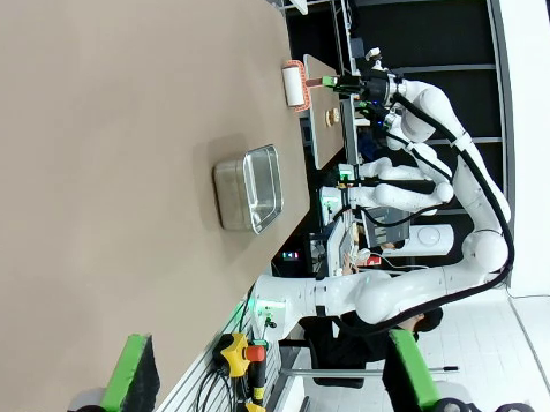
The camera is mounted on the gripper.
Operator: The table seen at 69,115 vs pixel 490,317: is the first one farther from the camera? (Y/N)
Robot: N
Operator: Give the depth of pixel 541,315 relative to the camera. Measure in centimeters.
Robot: It's roughly 345.9 centimeters from the lens.
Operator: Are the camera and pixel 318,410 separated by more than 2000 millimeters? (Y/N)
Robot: Y
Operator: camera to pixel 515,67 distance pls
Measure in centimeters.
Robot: About 366.0 centimeters from the camera.
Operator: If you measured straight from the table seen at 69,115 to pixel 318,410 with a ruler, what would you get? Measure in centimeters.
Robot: The distance is about 283.8 centimeters.
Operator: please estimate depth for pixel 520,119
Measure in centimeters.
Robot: Depth: 374.8 centimeters.
